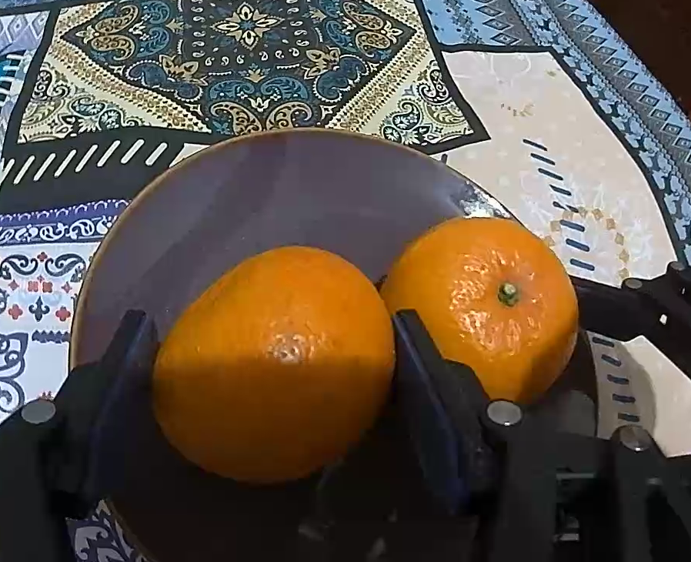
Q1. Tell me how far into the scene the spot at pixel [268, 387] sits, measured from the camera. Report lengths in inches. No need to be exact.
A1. About 4 in.

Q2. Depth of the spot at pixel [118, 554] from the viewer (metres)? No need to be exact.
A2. 0.11 m.

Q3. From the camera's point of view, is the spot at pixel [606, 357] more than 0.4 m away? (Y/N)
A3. N

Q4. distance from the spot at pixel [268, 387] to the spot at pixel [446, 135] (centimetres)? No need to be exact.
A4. Looks like 19 cm.

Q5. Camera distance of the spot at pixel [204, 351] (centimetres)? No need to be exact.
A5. Depth: 10 cm.

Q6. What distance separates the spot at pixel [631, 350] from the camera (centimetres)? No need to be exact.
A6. Roughly 21 cm from the viewpoint.

